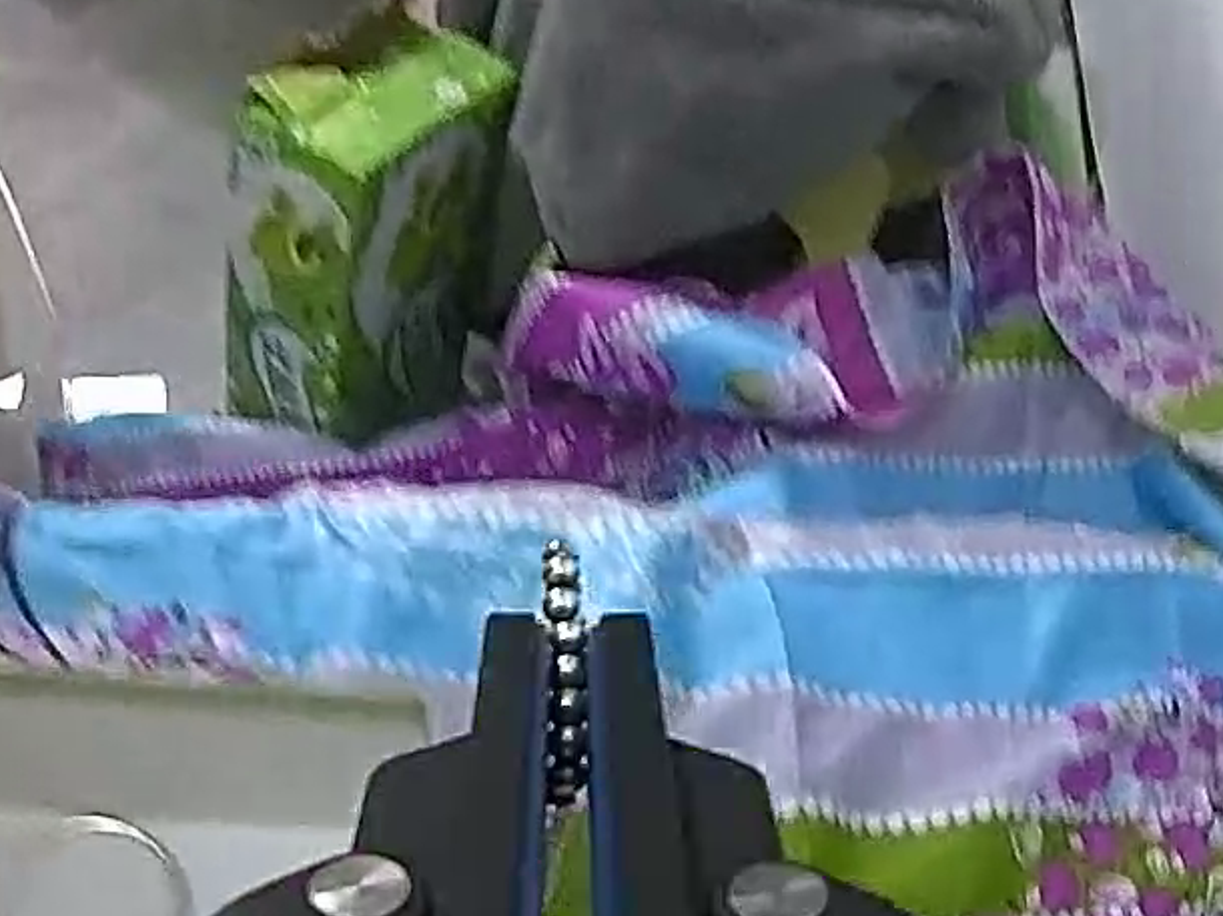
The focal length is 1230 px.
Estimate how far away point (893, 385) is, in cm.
70.5
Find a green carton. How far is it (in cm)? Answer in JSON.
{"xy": [367, 161], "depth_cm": 76.7}
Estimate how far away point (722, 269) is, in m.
0.770
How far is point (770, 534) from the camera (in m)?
0.542
